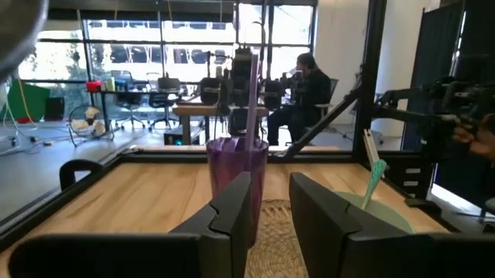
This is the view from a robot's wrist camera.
1. how much left or right till im lined up with the glittery teal handle @ (379, 167)
20 cm to the right
2. Compared with the jaws, is the purple tumbler @ (229, 157) on the left or the right?
Left
3. Tell me whether the jaws would still fall short of the glittery teal handle @ (379, 167) once pushed 12 cm along their axis.
Yep
